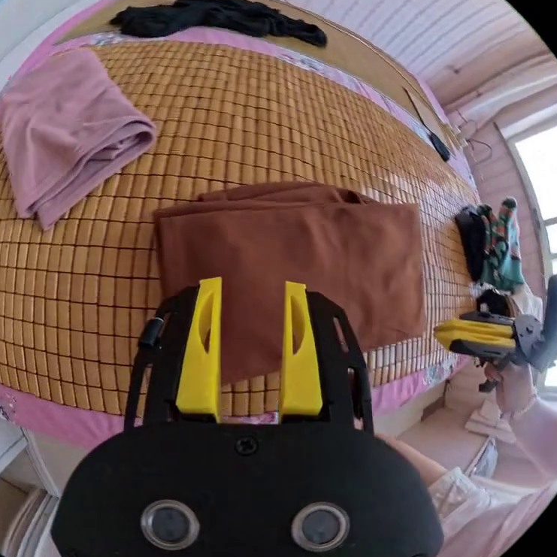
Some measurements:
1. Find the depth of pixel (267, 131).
40.1 centimetres
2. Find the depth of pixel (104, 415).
22.6 centimetres
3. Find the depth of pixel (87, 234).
24.4 centimetres
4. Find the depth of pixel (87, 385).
22.3 centimetres
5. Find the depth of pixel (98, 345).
23.9 centimetres
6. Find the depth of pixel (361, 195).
44.3 centimetres
